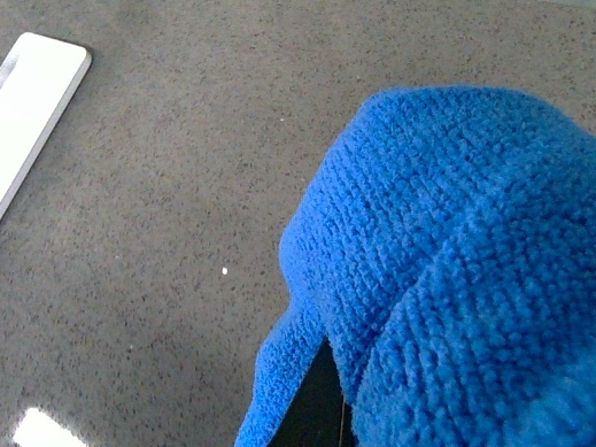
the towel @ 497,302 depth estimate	0.059 m
